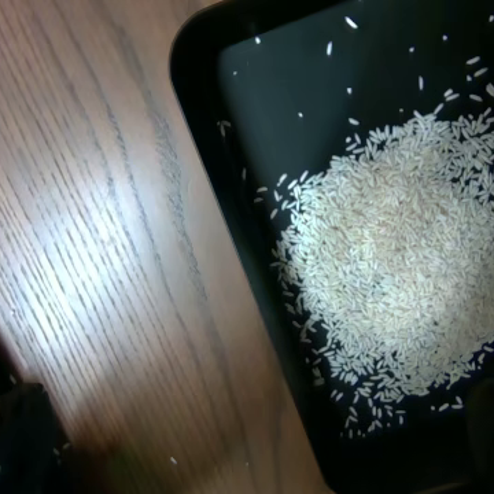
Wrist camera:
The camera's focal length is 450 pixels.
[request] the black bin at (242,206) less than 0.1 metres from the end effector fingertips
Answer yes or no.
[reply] No
